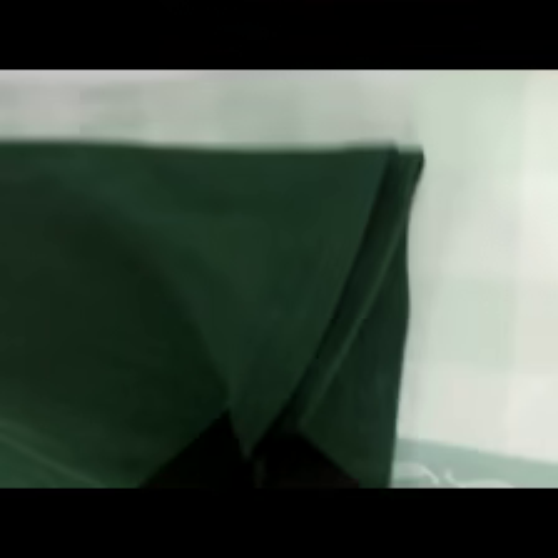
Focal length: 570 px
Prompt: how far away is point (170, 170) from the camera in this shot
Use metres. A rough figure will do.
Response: Maybe 0.26 metres.

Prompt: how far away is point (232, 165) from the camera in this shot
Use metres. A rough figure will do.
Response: Maybe 0.25 metres.

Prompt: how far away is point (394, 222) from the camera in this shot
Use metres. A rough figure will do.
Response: Maybe 0.22 metres.

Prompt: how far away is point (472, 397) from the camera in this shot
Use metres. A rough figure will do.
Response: Maybe 0.24 metres.

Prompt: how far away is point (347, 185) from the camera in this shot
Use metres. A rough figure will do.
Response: Maybe 0.23 metres.

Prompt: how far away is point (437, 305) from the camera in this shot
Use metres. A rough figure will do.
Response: Maybe 0.23 metres.

